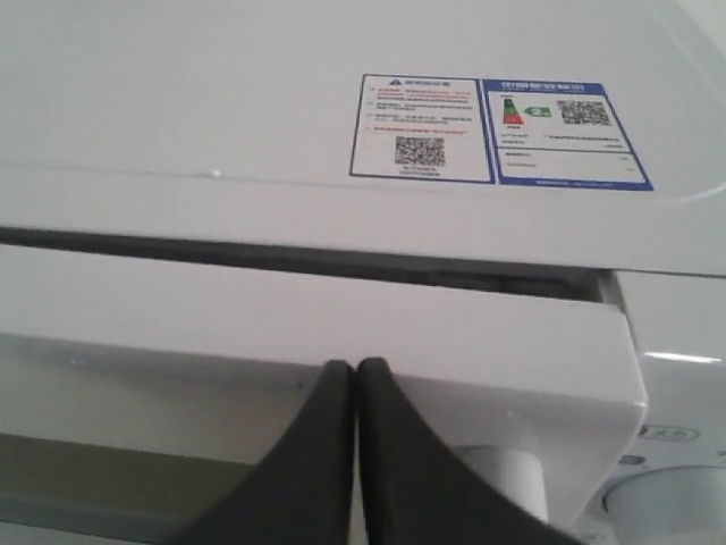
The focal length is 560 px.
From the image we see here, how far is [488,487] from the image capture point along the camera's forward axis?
0.071 meters

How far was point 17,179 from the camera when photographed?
0.576 feet

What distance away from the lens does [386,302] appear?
5.21 inches

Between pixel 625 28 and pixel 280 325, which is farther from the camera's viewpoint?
pixel 625 28

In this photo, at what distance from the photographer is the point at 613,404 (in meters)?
0.118

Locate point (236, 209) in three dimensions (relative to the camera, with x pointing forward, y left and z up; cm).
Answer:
(16.6, 3.7, 1.2)

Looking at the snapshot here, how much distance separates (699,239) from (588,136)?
2.12 inches

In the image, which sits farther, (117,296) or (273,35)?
(273,35)

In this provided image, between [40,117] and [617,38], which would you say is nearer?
[40,117]

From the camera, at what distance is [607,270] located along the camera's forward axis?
150mm

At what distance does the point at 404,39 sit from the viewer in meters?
0.251

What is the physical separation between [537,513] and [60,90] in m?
0.215

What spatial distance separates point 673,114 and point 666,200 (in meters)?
0.054

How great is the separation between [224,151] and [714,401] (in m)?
0.157

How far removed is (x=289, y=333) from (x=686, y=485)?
12.0 centimetres

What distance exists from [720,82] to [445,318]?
17.5cm

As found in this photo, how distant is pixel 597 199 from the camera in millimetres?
170

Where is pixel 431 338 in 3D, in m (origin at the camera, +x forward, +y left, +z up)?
(0.125, -0.016, -0.020)

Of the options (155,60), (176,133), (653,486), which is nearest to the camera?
(653,486)

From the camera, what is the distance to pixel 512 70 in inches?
9.04

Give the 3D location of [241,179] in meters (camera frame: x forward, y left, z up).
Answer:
(0.177, 0.038, 0.022)

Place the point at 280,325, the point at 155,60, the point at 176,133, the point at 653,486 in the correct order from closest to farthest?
the point at 280,325 < the point at 653,486 < the point at 176,133 < the point at 155,60

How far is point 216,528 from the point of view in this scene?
0.200ft
